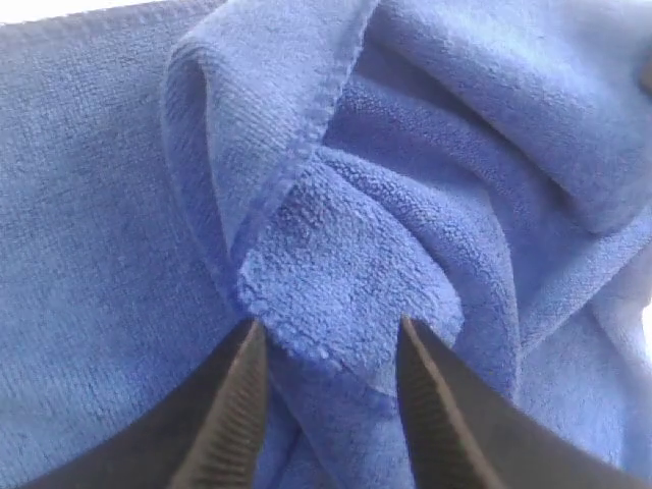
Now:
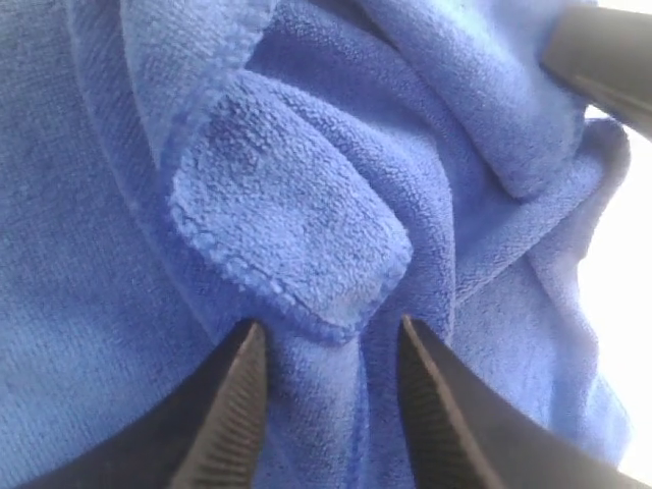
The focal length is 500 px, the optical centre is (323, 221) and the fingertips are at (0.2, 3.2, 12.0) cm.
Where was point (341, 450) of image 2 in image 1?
out of view
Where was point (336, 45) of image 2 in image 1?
[391, 114]
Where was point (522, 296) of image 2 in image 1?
[585, 346]
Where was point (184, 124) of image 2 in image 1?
[261, 209]
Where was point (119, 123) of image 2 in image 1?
[203, 199]
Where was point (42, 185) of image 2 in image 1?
[136, 255]
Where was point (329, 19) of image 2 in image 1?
[385, 93]
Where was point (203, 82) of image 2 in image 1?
[277, 171]
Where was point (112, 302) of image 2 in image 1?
[195, 360]
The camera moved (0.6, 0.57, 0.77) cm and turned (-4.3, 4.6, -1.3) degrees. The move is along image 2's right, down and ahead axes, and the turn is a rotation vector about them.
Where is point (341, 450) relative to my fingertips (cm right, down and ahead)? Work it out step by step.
Same point in image 1: out of view, so can't triangulate
Estimated depth ≈ 13.1 cm
Right of the camera = (x - centre x) * depth / focal length = (341 - 323) * 13.1 / 500 = 0.5 cm
Down from the camera = (y - centre y) * depth / focal length = (450 - 221) * 13.1 / 500 = 6.0 cm
From the fingertips = (right, down, depth) - fingertips = (0.5, 6.0, 13.1) - (0.2, 3.2, 12.0) = (0.3, 2.8, 1.1) cm
Would closing now pinch that exact spot? no
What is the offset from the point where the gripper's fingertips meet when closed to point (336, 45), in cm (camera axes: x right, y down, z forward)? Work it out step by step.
Same point in image 1: (391, 114)
Lens distortion: small
With the camera's turn undone = (391, 114) rotated by (4.3, -4.6, 1.3) degrees = (354, 76)
Shift in y = 76 - 45 = 31 px
Pixels from centre = 76 - 221 = -145 px
Depth = (focal length * move down - pixels from centre * move ahead) / shift = (500 * 0.57 - (-145) * 0.77) / 31 = (285 - (-111.65)) / 31 = 396.65 / 31 = 12.8 cm
Right of the camera = (x - centre x) * depth / focal length = (336 - 323) * 12.8 / 500 = 0.3 cm
Down from the camera = (y - centre y) * depth / focal length = (45 - 221) * 12.8 / 500 = -4.5 cm
From the fingertips = (right, down, depth) - fingertips = (0.3, -4.5, 12.8) - (0.2, 3.2, 12.0) = (0.1, -7.7, 0.8) cm
Would closing now pinch that exact spot? no
